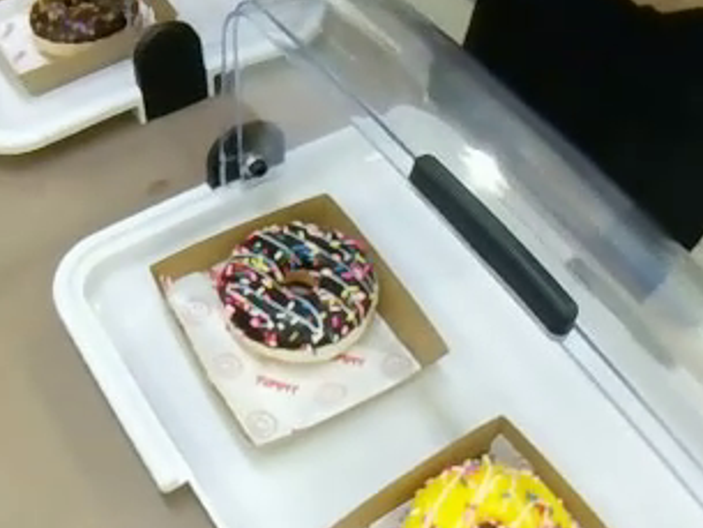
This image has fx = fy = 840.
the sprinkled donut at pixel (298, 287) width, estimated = 3.7 inches
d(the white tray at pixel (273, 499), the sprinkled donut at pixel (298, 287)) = 4.9 inches
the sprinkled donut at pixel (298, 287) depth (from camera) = 19.2 inches
